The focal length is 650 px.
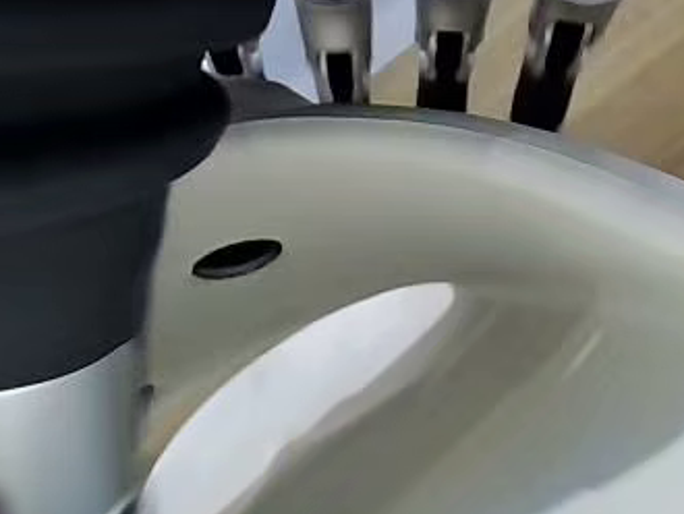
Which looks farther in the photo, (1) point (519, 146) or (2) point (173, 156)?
(1) point (519, 146)

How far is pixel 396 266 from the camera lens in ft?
0.394

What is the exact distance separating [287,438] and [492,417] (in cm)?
5.6

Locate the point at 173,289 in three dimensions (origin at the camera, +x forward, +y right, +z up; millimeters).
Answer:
(107, -27, -5)

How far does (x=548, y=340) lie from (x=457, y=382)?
0.084 ft

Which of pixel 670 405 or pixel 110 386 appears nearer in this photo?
pixel 110 386

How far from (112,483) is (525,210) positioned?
0.221ft

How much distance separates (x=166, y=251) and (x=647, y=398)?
0.321 ft

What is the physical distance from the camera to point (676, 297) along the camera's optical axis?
4.04 inches

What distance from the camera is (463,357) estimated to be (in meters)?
0.150

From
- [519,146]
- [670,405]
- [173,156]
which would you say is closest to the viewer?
[173,156]

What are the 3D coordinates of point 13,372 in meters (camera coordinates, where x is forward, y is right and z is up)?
(0.066, -0.031, -0.011)

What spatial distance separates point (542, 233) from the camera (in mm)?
101

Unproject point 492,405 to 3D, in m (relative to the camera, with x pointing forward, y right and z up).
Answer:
(0.147, 0.034, -0.034)

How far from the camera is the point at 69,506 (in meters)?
0.081

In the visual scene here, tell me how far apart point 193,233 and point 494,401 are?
8.2 centimetres

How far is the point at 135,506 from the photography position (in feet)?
0.306

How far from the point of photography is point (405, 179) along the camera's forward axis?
0.317 ft

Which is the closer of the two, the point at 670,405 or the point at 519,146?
the point at 519,146

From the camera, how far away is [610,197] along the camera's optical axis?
9.4 centimetres

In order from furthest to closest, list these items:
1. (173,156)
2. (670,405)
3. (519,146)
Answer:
(670,405) > (519,146) > (173,156)

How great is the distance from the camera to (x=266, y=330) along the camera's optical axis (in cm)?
12.8

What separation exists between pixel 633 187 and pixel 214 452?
133 mm
